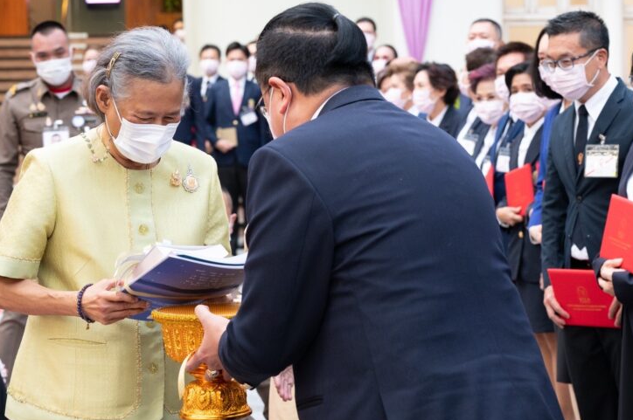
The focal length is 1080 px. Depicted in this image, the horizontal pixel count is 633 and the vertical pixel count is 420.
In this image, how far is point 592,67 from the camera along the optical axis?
395 centimetres

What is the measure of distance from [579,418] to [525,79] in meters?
1.49

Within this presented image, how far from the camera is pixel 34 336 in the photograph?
2.40 metres

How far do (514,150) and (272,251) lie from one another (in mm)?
3148

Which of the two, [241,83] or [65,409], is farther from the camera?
[241,83]

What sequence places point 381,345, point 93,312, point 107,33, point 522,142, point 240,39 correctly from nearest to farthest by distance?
point 381,345, point 93,312, point 522,142, point 240,39, point 107,33

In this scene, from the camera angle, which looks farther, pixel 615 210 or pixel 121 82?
pixel 615 210

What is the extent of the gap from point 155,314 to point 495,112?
3.41m

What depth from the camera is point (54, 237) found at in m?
2.36

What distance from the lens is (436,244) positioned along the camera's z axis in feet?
6.00

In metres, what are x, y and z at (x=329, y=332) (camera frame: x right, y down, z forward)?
(0.02, 0.21, 1.86)

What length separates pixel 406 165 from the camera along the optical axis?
1851 millimetres

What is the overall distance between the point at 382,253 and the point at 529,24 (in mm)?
10673

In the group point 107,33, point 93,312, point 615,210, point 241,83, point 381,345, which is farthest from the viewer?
point 107,33

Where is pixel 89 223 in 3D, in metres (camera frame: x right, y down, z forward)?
(-0.50, 0.03, 2.35)

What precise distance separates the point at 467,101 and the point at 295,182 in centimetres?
487

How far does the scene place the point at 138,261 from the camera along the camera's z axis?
223 centimetres

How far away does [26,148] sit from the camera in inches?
197

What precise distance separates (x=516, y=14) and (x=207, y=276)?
34.0 feet

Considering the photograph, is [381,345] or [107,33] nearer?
[381,345]

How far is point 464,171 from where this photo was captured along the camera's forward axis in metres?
1.91

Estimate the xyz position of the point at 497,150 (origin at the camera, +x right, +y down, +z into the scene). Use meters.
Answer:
(0.83, -0.28, 5.01)

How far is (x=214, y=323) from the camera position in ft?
6.82
